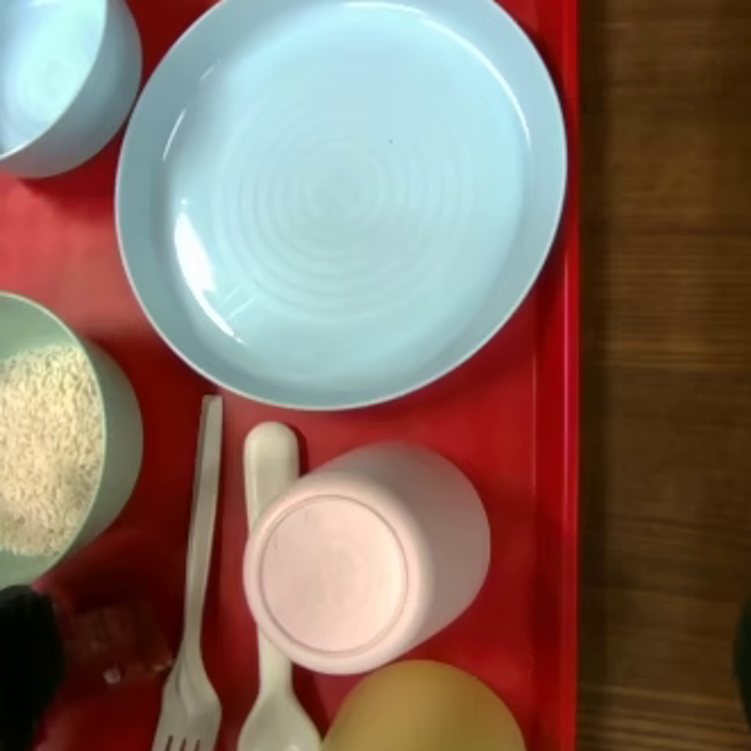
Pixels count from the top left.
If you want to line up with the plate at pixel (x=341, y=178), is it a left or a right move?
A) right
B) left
B)
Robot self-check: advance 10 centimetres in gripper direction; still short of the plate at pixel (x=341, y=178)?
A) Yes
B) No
A)
